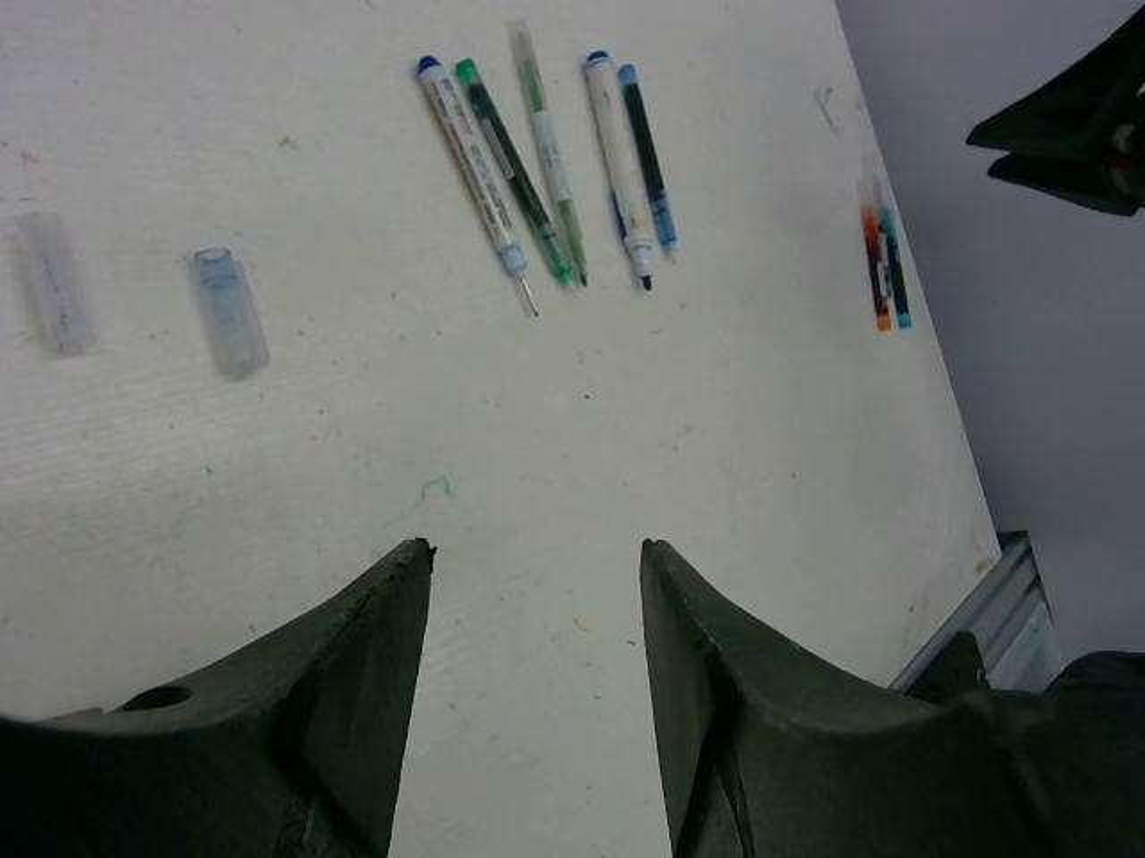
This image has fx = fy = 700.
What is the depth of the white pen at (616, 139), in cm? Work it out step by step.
Actual size ≈ 13.8 cm
Opposite edges: (597, 51), (649, 290)
Size in pixels = √((649 - 597)² + (290 - 51)²) = 245 px
Distance from the camera = focal length × actual size / size in pixels = 700 × 13.8 / 245 = 39.4 cm
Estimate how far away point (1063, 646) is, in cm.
68.8
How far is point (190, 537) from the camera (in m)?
0.221
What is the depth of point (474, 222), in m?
0.321
